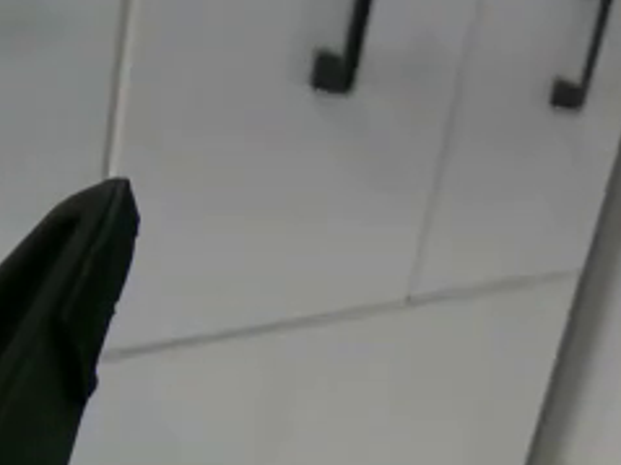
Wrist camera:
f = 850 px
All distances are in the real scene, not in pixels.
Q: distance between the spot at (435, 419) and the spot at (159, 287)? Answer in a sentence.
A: The straight-line distance between the spot at (435, 419) and the spot at (159, 287) is 0.246 meters.
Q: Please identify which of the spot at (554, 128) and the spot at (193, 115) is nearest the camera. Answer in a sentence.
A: Between the spot at (554, 128) and the spot at (193, 115), the one that comes first in depth is the spot at (193, 115).
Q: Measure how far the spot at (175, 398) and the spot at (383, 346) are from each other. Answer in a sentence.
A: The direct distance between the spot at (175, 398) and the spot at (383, 346) works out to 0.138 meters.
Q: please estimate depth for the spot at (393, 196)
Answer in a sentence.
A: From the lens, the spot at (393, 196) is about 0.484 meters away.
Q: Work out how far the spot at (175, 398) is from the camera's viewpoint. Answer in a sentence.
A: Seen from the camera, the spot at (175, 398) lies at a depth of 0.442 meters.
